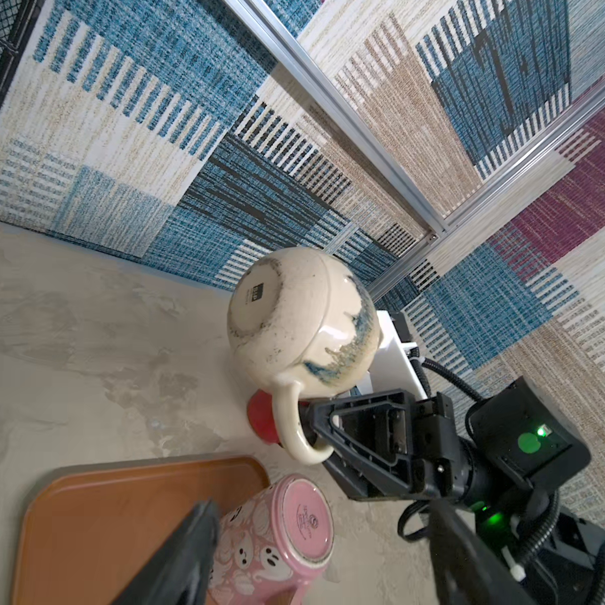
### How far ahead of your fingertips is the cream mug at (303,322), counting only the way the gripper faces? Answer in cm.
10.5

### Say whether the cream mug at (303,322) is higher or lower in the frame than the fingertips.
higher

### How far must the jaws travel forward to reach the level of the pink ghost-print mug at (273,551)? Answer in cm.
11.5

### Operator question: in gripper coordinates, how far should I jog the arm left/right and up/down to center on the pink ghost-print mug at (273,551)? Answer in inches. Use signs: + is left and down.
(1.7, 9.7)

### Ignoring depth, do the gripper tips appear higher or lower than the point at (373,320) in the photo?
lower

